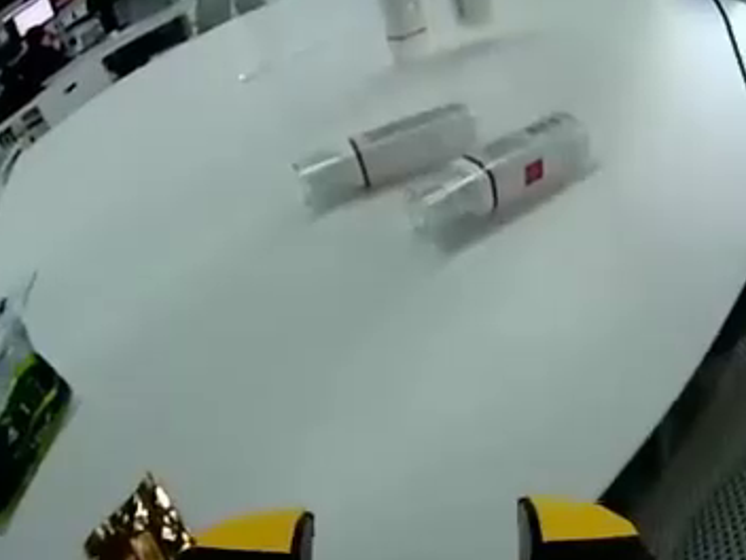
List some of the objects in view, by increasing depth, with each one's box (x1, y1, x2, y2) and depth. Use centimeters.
- clear plastic bottle: [409, 112, 589, 233]; 23.9 cm
- clear plastic bottle: [295, 104, 477, 206]; 27.0 cm

